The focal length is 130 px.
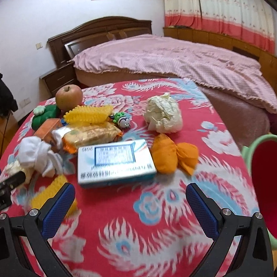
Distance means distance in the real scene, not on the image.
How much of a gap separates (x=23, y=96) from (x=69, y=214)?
199.9cm

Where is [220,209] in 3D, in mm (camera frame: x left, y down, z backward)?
(-55, 46, -66)

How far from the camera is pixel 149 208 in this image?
133 millimetres

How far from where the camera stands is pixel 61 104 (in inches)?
10.37

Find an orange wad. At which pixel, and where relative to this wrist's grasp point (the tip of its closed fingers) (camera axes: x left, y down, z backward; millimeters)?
[173, 158], offset (-47, -21, -25)

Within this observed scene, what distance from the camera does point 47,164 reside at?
159mm

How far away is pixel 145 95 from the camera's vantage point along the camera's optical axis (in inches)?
12.06

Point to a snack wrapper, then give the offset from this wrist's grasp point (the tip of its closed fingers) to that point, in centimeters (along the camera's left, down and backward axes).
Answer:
(89,134), offset (6.2, -5.0, -5.0)

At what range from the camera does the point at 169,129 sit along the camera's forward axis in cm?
19.0

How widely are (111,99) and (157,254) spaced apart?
0.32 m

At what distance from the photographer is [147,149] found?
6.49 inches

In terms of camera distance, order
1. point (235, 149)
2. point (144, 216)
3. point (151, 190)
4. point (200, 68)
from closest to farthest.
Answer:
point (144, 216) → point (151, 190) → point (235, 149) → point (200, 68)

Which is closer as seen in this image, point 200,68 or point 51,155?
point 51,155

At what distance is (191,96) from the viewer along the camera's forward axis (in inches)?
11.29

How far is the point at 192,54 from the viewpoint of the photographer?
0.89 m

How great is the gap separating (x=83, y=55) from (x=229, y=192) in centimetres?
180.7

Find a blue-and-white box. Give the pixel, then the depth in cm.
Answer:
(115,162), 14.8 cm

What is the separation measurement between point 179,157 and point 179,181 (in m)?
0.03

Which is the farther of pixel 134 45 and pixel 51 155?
pixel 134 45

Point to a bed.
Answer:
(166, 55)

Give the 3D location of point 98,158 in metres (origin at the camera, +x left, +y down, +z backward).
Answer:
(0.047, 0.023, -0.149)
